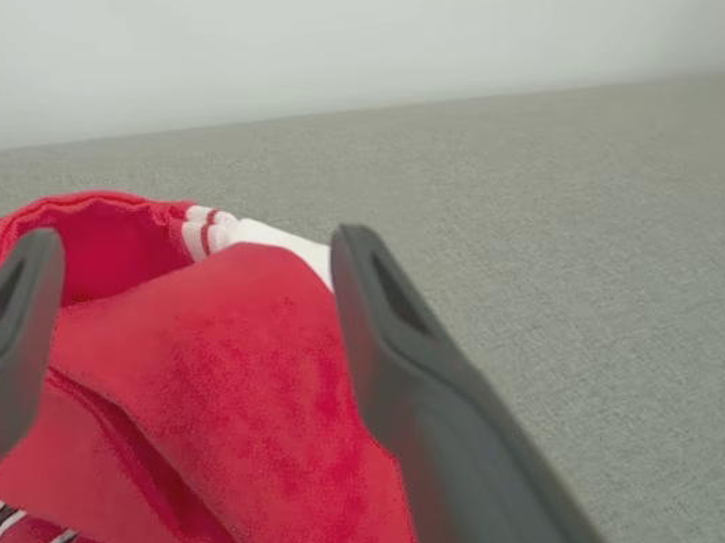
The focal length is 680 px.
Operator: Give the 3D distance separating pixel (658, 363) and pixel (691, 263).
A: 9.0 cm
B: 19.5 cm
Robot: A
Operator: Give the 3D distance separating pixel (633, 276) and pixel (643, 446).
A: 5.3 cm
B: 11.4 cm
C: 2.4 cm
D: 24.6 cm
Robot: B
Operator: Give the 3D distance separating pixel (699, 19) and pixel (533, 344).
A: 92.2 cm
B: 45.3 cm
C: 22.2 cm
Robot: B
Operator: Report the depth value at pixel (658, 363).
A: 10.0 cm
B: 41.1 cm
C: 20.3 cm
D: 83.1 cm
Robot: B
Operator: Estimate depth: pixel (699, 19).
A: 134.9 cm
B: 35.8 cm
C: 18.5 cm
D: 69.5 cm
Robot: D
